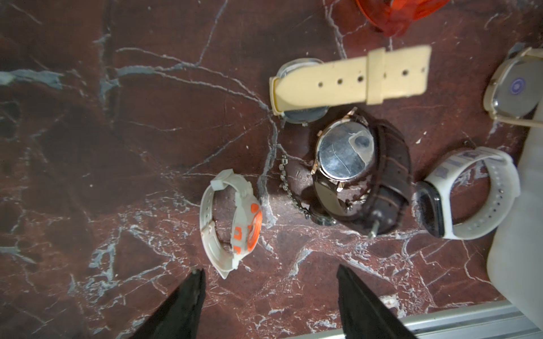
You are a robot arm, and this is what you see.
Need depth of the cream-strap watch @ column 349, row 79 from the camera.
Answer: 7 cm
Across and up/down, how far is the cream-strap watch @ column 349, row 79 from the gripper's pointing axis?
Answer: Right: 3 cm, then up: 8 cm
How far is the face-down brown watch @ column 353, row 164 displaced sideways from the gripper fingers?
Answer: Right: 6 cm
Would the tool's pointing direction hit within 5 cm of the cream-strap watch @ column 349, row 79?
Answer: Nope
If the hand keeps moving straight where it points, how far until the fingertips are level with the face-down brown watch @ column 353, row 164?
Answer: 5 cm
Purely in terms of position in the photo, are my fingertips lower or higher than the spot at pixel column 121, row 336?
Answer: Higher
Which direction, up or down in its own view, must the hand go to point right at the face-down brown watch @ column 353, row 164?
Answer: Up
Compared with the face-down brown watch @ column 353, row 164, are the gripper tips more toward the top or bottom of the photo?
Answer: Bottom
